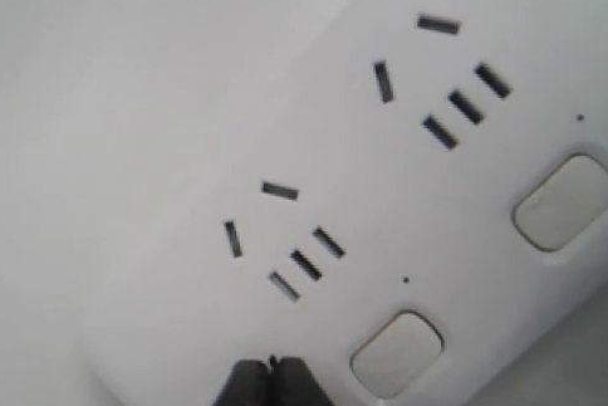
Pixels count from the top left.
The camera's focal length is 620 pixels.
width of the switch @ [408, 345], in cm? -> Close to 1.1 cm.
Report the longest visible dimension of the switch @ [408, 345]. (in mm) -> I'd guess 17 mm.
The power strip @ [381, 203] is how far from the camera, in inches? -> I'd estimate 4.5 in.
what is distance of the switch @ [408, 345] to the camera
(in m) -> Depth: 0.116 m.
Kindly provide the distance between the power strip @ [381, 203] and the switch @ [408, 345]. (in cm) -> Roughly 2.7 cm.
